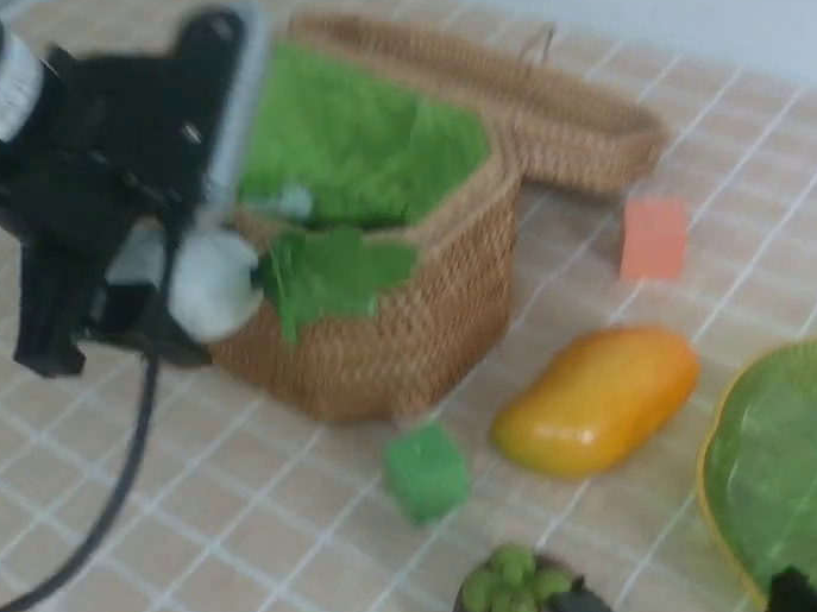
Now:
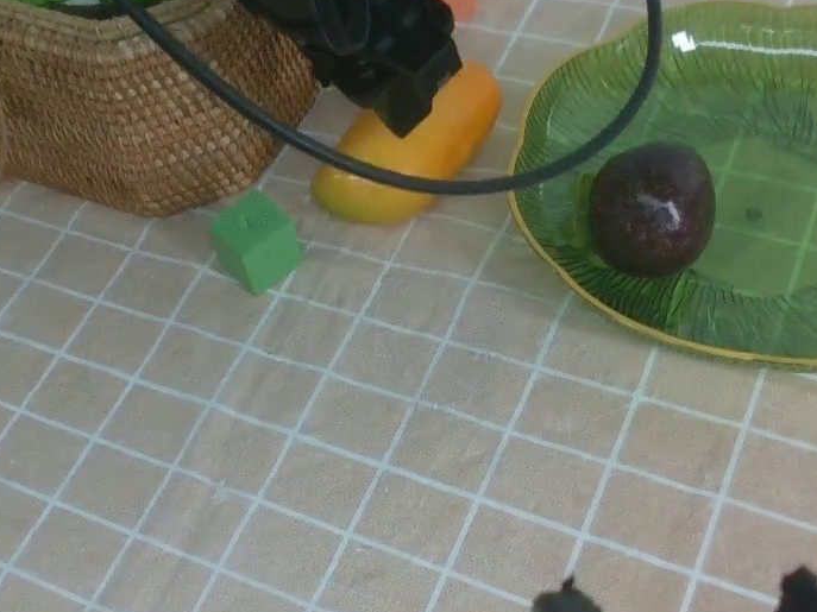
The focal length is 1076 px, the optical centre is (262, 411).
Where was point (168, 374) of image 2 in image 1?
[314, 591]
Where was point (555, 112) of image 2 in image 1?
[756, 400]
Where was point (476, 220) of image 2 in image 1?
[655, 495]
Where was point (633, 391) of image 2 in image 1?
out of view
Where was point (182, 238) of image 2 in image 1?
[351, 450]
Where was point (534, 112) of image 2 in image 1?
[734, 396]
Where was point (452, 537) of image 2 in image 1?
out of view
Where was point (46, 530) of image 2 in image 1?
out of view
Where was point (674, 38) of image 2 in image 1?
out of view
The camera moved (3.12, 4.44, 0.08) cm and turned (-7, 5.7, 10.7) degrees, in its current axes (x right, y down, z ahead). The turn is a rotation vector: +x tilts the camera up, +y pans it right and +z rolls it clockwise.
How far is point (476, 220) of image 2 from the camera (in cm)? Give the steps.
Match in image 1: (655, 495)
Lens distortion: small
Corrected for the turn = (655, 495) rotated by (7, -5.7, -10.7) degrees = (535, 301)
Parallax in y = 301 - 220 = 81 px
Pixels from centre = 301 - 411 = -110 px
Depth = (focal length · move down - pixels from centre · move ahead) / parallax = (1076 · 4.44 - (-110) · 0.08) / 81 = (4777.44 - (-8.8)) / 81 = 4786.24 / 81 = 59.1 cm
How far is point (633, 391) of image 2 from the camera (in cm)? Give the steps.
Match in image 1: out of view, so can't triangulate
Depth by eye ≈ 51.6 cm
